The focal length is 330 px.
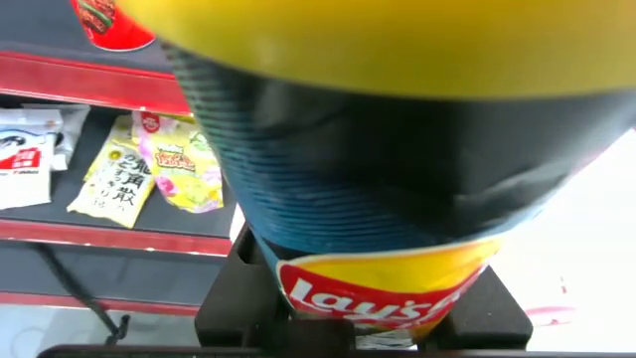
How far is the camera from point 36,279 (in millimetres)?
954

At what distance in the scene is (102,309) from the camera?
95.8 cm

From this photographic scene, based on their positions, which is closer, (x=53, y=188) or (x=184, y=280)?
(x=53, y=188)

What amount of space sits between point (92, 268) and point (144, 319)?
0.716 feet

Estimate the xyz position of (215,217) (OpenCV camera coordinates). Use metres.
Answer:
(-0.213, 0.080, 0.688)

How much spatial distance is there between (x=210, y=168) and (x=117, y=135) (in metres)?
0.309

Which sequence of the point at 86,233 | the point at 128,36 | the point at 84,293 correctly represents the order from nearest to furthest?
the point at 128,36, the point at 86,233, the point at 84,293

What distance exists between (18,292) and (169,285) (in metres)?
0.412

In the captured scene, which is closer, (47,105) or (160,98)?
(160,98)

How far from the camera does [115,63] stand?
313 millimetres

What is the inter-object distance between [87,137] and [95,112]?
0.075 m

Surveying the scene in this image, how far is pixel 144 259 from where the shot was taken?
100.6cm

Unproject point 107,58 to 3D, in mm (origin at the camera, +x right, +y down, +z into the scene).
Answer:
(-200, -117, 312)

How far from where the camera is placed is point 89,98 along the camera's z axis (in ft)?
1.076

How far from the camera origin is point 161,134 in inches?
22.73

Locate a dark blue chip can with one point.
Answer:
(398, 179)

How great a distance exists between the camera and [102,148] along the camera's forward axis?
2.341 ft

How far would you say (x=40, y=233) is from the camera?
65.3cm
